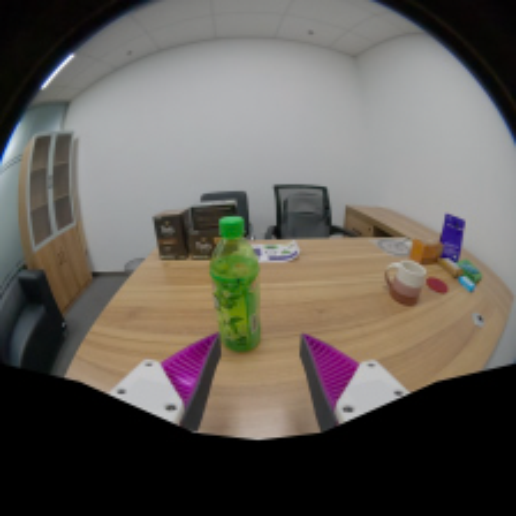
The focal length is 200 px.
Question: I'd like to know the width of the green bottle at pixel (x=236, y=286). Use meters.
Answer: ~0.05 meters

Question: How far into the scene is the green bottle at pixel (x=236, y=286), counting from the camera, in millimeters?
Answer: ~239 millimeters

